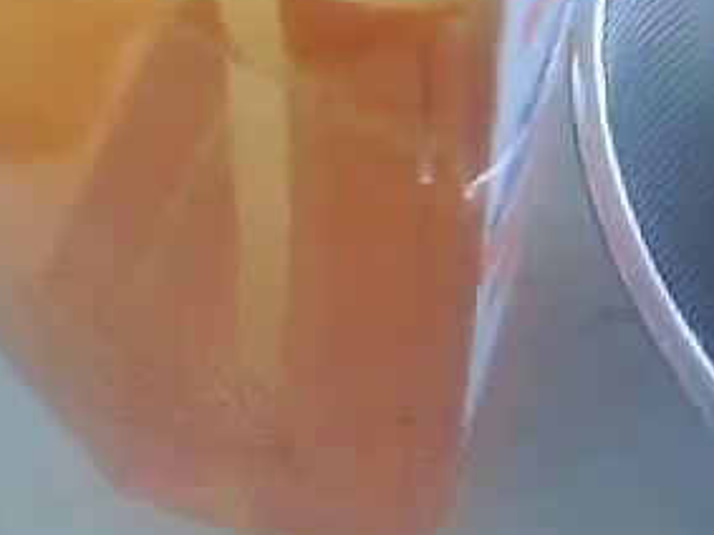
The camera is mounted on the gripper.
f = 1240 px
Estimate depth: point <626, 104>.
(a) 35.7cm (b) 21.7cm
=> (b)
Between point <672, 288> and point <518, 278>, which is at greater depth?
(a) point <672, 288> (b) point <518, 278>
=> (b)
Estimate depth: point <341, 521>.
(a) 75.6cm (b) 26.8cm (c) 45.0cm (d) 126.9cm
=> (b)
